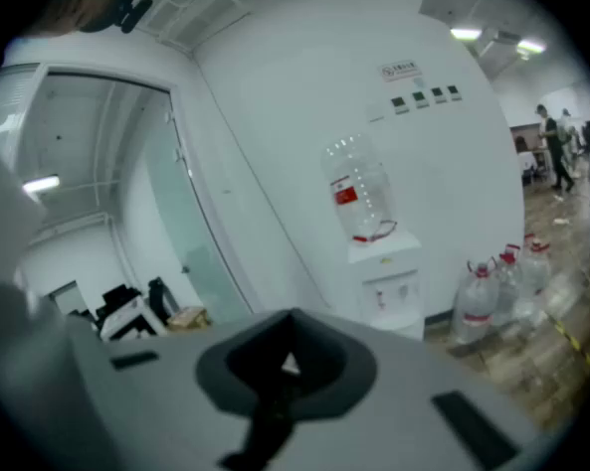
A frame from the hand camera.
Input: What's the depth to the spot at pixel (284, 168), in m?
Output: Close to 0.84 m.
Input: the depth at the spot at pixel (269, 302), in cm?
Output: It's 98 cm away.
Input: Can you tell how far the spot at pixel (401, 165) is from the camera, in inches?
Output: The camera is 25 in from the spot at pixel (401, 165).
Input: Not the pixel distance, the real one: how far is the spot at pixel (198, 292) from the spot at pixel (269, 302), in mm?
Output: approx 829 mm
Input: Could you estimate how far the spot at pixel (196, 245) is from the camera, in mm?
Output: Roughly 920 mm.
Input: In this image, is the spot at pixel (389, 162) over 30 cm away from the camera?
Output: yes
